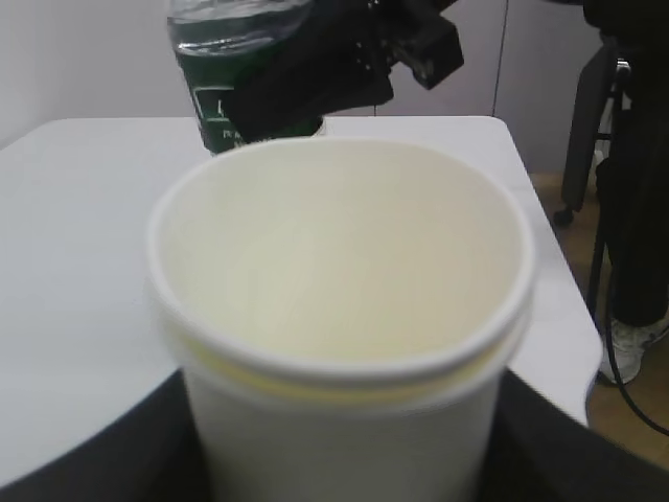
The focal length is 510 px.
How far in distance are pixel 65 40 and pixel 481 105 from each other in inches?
48.98

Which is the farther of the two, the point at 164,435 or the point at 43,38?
the point at 43,38

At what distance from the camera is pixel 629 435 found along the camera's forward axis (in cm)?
103.4

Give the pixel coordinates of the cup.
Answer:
[341,315]

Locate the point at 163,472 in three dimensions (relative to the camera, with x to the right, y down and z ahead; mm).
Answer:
(-23, 32, 71)

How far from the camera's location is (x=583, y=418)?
0.262 meters

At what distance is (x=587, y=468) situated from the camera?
6.7 centimetres

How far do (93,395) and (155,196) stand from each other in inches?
9.23

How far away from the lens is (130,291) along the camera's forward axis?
36.1 cm

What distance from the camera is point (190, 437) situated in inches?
3.28

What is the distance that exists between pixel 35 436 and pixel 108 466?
0.243 metres

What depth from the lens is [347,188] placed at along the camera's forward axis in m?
0.116

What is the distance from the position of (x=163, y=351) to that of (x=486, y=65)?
4.856 feet

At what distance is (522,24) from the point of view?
58.85 inches

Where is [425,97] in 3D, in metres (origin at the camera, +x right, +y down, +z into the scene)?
(0.286, -0.425, 1.610)

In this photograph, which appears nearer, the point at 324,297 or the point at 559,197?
the point at 324,297

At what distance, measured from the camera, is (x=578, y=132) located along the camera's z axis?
3.678ft

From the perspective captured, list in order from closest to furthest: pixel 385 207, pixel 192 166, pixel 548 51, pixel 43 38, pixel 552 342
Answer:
pixel 385 207, pixel 552 342, pixel 192 166, pixel 43 38, pixel 548 51
